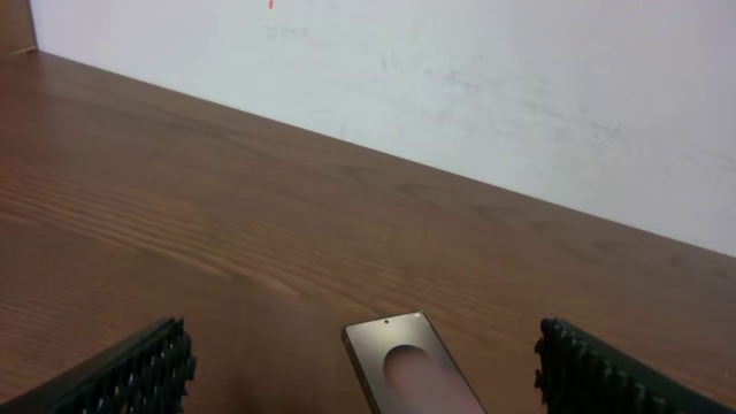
[INFO] the phone fingertip range: 0.196 m
